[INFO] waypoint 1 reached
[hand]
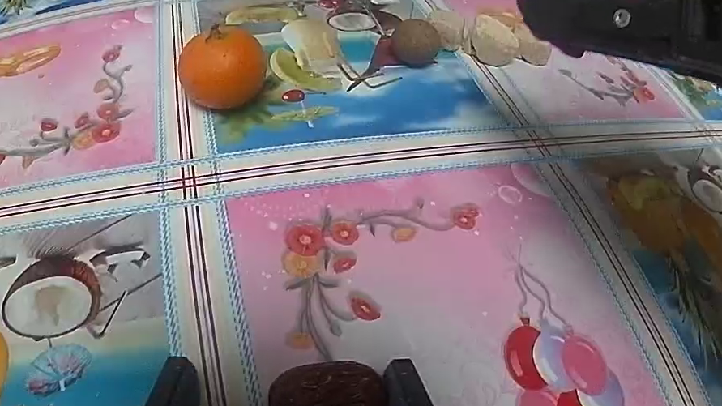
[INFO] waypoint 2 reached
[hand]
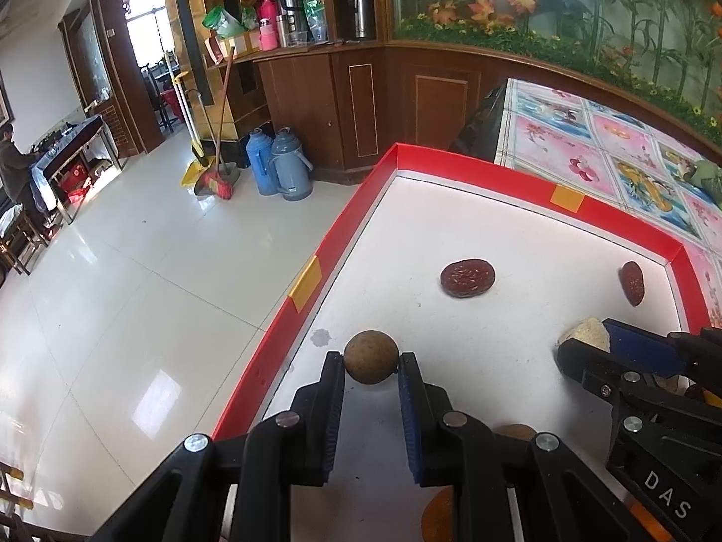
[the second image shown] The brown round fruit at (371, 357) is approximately 21 millimetres in width.
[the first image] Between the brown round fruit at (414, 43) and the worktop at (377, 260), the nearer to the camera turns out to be the worktop.
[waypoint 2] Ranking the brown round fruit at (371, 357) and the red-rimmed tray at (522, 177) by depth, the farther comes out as the red-rimmed tray.
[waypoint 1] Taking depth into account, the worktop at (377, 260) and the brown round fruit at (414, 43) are 115 millimetres apart.
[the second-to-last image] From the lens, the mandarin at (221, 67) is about 179 millimetres away.
